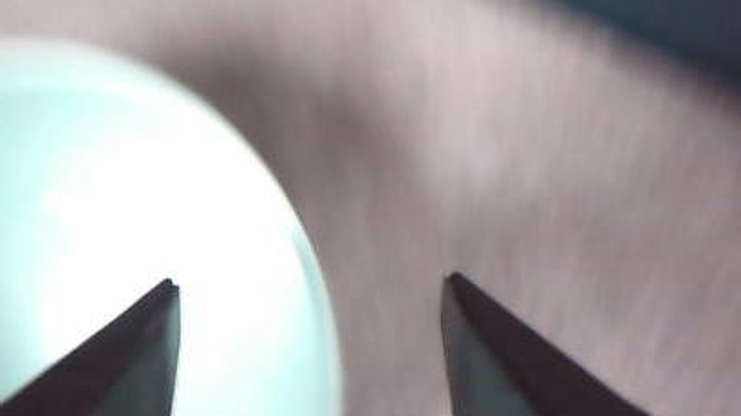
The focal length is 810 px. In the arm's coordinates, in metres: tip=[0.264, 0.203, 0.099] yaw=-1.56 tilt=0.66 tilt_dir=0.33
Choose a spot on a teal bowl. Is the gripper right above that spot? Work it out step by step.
Teal bowl: pixel (0, 190)
Where the gripper would land: (382, 310)
Offset right in the image ≈ -0.088 m
Offset up in the image ≈ 0.027 m
Image right, in the arm's axes = (cos(yaw), sin(yaw)) = (cos(-1.56), sin(-1.56)) = (0.011, -1.000)
Image up, in the arm's axes = (-sin(yaw), cos(yaw)) = (1.000, 0.011)
Move = offset right × image right + offset up × image up = -0.088 × (0.011, -1.000) + 0.027 × (1.000, 0.011) = (0.026, 0.088) m
New position = tip + move = (0.264, 0.203) + (0.026, 0.088) = (0.290, 0.291) m
Distance to move = √(0.026² + 0.088²) = 0.092 m
Lined up (within 0.02 m)? 0.092 ≥ 0.02, so no
